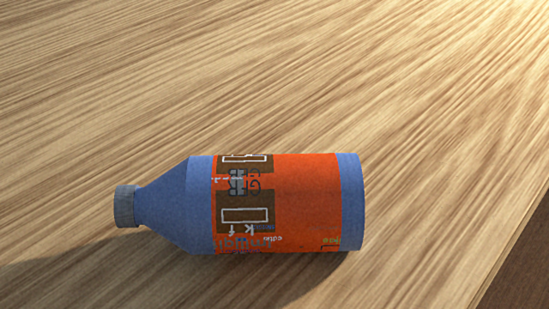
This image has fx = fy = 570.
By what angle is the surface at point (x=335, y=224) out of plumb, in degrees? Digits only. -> 14
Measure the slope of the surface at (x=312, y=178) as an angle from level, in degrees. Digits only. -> 25
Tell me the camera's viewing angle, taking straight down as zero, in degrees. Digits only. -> 56
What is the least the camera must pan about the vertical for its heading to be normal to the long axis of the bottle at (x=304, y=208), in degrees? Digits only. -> 2
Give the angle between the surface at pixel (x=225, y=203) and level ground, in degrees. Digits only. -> 51
